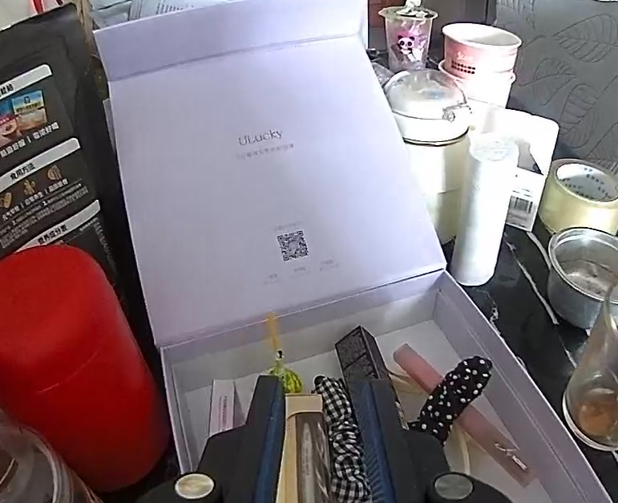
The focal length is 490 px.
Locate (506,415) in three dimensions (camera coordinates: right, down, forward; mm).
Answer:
(139, 115, 313)

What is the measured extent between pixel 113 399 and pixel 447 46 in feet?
1.485

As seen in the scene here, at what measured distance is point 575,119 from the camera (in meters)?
0.650

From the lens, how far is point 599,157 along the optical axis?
59.3 cm

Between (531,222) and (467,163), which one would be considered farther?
(531,222)

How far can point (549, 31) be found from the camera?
27.81 inches

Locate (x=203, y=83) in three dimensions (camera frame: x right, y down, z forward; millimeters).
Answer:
(-85, -136, 378)

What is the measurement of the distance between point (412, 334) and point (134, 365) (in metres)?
0.219

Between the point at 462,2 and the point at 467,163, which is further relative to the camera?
the point at 462,2

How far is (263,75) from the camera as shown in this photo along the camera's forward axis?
1.267 feet

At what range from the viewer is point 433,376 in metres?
0.317

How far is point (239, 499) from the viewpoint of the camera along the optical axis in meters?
0.078

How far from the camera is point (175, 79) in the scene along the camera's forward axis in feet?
1.232

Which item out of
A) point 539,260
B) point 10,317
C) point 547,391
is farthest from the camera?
point 539,260

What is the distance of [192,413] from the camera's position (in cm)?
34.2

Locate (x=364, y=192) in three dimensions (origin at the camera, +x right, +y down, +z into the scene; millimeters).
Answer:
(42, -45, 370)

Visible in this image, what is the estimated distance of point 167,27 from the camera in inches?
13.54

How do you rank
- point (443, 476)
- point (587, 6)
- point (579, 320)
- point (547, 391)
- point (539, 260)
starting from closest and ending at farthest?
1. point (443, 476)
2. point (547, 391)
3. point (579, 320)
4. point (539, 260)
5. point (587, 6)

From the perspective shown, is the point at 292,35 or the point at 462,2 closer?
the point at 292,35

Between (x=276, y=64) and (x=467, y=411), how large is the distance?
0.306 meters

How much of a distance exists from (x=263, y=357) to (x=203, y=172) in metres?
0.144

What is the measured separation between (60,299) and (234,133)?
0.192 metres

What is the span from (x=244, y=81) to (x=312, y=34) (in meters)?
0.075
